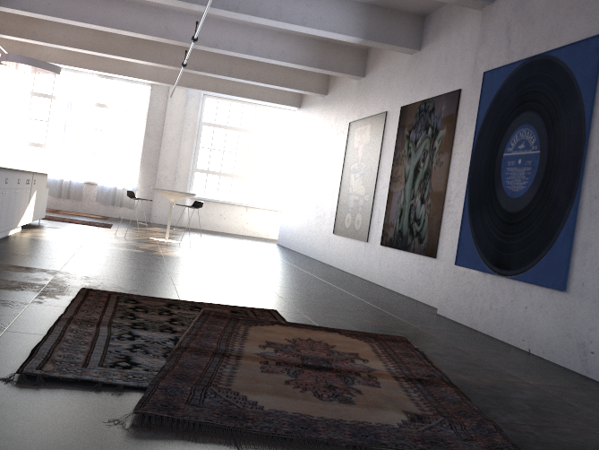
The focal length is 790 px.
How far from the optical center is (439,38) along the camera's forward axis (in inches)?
422

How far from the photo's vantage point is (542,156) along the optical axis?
700cm

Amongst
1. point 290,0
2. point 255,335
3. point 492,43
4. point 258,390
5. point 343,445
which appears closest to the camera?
point 343,445

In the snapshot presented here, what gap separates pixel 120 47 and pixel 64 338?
12.7 meters

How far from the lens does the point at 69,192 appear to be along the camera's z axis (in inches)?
845

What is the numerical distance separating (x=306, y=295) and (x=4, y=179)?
3919 mm

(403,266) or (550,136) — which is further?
(403,266)

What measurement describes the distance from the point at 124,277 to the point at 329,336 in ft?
9.70

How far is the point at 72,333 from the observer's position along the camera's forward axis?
4.59 meters

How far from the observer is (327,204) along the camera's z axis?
15.7m

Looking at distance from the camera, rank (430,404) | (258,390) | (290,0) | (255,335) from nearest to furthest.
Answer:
(258,390) < (430,404) < (255,335) < (290,0)

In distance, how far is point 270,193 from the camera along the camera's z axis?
22936 mm

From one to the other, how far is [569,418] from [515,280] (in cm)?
296

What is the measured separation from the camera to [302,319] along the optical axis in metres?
6.79

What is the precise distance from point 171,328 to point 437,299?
4876mm

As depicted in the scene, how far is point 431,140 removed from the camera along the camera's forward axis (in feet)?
34.4

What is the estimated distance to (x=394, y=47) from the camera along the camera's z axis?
453 inches

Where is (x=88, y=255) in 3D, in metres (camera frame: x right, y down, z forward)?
(-2.59, 0.37, 9.86)

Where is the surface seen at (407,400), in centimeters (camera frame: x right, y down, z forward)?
(56, 91, 409)

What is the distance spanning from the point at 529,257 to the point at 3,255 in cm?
538

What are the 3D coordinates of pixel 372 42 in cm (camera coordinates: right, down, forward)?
(106, -262, 1138)

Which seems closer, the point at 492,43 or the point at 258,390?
the point at 258,390

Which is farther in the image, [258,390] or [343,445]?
[258,390]
